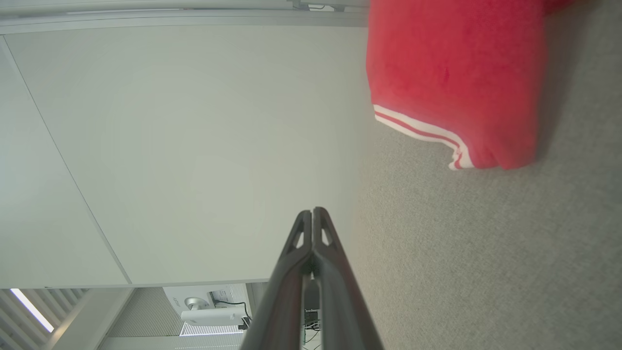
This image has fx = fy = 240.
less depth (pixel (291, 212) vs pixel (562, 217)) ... pixel (562, 217)
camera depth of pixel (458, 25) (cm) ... 12
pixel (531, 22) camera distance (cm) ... 10
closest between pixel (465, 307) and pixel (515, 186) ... pixel (515, 186)
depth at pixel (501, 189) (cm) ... 14
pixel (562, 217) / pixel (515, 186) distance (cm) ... 3
